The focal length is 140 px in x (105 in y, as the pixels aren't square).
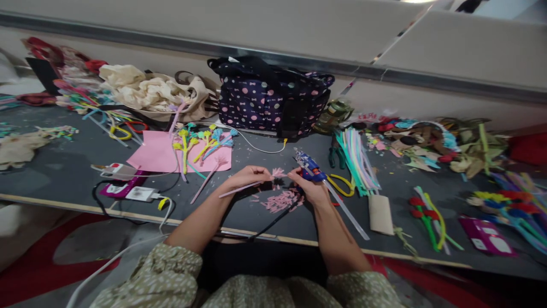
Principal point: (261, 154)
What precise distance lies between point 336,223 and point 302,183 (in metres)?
0.130

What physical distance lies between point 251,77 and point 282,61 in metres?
0.156

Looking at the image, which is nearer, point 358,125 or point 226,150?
point 226,150

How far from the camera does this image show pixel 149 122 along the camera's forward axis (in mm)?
527

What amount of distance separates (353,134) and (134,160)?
0.758 m

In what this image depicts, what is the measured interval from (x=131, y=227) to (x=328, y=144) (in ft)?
4.592

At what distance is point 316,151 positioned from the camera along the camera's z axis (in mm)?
514

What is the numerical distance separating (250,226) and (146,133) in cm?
52.2

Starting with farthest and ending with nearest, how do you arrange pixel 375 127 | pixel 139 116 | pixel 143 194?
pixel 375 127 > pixel 139 116 > pixel 143 194

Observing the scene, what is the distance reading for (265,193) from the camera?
389mm

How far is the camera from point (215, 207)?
12.07 inches

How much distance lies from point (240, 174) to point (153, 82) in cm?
52.1

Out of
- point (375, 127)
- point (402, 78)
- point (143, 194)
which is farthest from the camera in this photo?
point (375, 127)

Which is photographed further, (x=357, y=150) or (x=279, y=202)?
(x=357, y=150)

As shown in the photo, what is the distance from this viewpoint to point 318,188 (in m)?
0.301

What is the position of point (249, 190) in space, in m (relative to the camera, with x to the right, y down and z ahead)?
(-0.036, 0.140, 0.392)

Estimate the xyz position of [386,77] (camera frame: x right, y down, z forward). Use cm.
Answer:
(37.2, -30.6, 40.6)

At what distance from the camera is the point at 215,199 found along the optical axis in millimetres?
311

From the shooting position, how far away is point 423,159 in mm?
538

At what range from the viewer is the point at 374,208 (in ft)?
1.247

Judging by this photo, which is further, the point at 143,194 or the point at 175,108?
the point at 175,108

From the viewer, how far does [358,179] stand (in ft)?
1.390

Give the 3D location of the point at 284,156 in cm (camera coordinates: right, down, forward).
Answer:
(7.7, 1.0, 47.9)
